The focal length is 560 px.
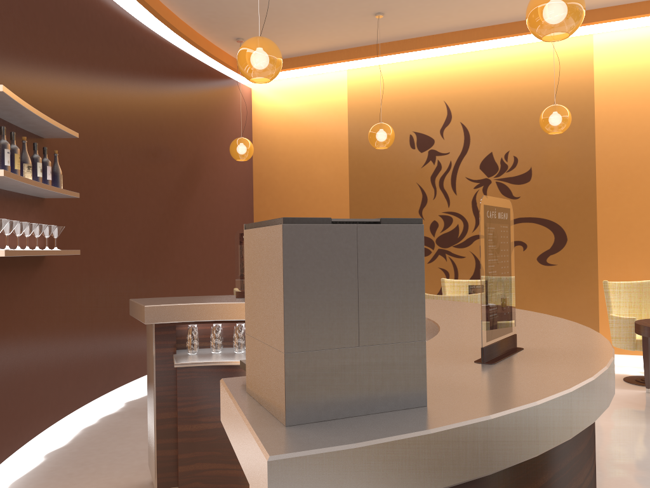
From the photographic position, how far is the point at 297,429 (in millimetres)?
896

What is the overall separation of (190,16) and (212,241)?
8.91ft

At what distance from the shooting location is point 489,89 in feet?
23.3

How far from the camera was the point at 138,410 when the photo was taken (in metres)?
4.94

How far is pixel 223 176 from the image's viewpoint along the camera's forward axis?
7.64 meters

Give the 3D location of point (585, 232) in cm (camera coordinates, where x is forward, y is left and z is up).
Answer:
(669, -310, 13)

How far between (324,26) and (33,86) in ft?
11.9

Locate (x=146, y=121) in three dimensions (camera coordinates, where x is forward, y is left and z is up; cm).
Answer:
(599, 189, 130)

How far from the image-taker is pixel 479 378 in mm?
1225

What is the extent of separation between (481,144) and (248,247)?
21.4 ft

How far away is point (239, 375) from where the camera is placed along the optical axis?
2898 millimetres

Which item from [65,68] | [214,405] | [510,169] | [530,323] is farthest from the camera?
[510,169]

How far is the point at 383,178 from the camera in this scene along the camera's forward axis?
764cm

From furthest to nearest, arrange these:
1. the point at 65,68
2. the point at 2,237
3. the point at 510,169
1. the point at 510,169
2. the point at 65,68
3. the point at 2,237

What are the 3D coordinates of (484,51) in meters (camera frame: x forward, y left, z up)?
(7.13, -2.02, 2.43)

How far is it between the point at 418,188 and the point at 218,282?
2.93 metres

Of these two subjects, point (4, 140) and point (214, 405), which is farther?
point (4, 140)

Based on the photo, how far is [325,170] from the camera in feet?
26.1

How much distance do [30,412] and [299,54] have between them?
18.0ft

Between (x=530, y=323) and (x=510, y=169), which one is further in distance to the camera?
(x=510, y=169)

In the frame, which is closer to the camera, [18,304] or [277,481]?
[277,481]

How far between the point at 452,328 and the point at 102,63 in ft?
14.8

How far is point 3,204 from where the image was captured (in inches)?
140
